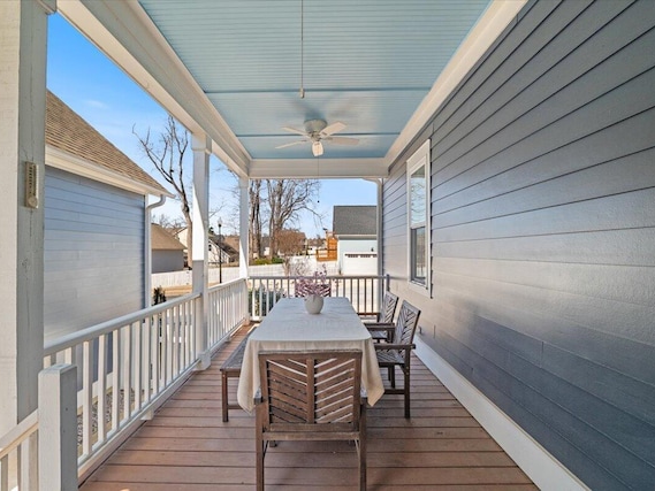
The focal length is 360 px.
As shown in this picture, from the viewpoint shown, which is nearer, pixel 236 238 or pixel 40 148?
pixel 40 148

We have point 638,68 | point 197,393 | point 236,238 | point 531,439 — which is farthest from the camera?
point 236,238

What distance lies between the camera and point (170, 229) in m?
23.7

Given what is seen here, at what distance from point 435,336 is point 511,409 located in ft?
4.96

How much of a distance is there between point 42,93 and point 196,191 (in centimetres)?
233

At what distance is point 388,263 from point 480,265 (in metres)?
3.69

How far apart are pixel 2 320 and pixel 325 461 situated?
190 centimetres

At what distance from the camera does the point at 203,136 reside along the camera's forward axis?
379 cm

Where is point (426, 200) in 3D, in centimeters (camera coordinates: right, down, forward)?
(113, -52, 417)

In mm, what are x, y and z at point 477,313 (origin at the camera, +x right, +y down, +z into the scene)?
(1167, 531, 2864)

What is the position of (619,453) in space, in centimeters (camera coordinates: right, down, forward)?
(121, 86, 154)

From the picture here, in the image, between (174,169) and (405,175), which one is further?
(174,169)

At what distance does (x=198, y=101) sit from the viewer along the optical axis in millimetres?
3545

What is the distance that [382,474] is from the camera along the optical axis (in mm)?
2154

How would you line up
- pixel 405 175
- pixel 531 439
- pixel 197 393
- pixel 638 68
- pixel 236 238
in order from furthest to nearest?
pixel 236 238 > pixel 405 175 > pixel 197 393 > pixel 531 439 > pixel 638 68

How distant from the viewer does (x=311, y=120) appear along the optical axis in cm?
419

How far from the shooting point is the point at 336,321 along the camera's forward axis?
3.01 metres

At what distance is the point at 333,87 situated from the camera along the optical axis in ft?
11.2

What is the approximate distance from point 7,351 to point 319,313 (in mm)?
2290

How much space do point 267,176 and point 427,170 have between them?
10.1ft

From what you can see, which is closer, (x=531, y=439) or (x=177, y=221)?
(x=531, y=439)

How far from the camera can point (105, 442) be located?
2215 mm

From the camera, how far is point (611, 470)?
5.20 feet
